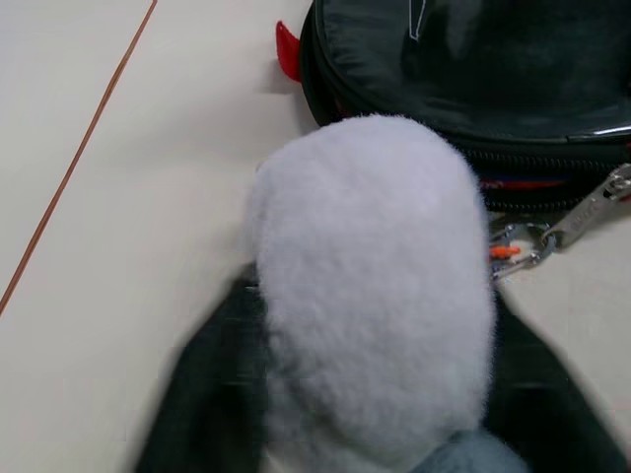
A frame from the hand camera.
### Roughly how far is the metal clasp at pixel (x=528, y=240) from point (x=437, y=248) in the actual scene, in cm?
approx 7.3 centimeters

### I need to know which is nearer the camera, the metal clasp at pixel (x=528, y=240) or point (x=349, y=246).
Point (x=349, y=246) is in front.

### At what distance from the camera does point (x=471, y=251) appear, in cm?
The camera is 6.4 centimeters from point (x=471, y=251).

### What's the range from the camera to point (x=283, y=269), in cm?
Maybe 6.5 centimeters.

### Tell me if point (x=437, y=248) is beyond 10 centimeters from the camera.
No

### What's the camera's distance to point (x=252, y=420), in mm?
Point (x=252, y=420) sits about 62 millimeters away.

